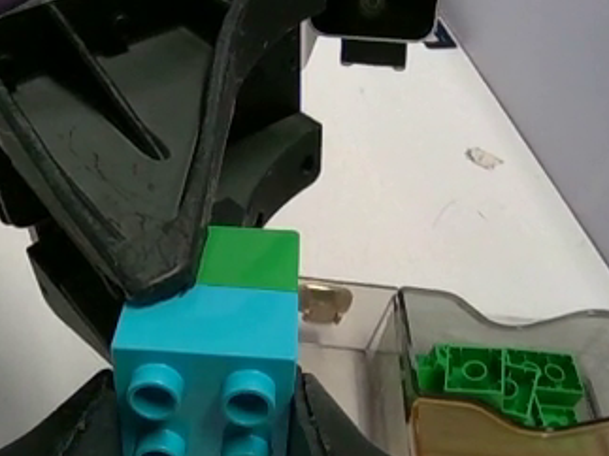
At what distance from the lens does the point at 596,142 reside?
611 millimetres

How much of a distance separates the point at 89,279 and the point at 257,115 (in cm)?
7.8

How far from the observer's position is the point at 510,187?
2.103 feet

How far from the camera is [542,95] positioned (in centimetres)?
66.8

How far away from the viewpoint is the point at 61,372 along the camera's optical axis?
0.435m

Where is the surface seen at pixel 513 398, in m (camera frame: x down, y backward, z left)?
(0.100, -0.433, -0.121)

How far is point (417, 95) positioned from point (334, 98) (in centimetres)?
8.2

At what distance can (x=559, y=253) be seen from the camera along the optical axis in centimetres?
59.9

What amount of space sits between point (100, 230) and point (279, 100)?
113 mm

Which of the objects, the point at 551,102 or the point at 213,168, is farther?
the point at 551,102

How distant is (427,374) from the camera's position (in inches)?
17.53

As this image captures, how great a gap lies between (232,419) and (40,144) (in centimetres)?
6.8

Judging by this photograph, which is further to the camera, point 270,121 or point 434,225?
point 434,225

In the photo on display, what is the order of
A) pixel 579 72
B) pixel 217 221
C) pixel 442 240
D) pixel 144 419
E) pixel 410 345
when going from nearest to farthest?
1. pixel 144 419
2. pixel 217 221
3. pixel 410 345
4. pixel 442 240
5. pixel 579 72

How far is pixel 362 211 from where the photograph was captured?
0.586 meters

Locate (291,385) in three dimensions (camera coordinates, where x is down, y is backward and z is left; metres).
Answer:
(0.027, -0.126, 0.002)

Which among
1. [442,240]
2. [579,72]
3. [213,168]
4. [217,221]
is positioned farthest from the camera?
[579,72]

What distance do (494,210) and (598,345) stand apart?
0.521 ft

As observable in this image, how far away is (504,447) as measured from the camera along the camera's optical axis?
438mm

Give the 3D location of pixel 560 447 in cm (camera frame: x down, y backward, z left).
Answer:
(13.0, -43.8, -15.1)

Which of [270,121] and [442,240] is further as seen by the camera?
[442,240]

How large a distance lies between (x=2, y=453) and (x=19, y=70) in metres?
0.097

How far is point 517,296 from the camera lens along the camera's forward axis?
558mm
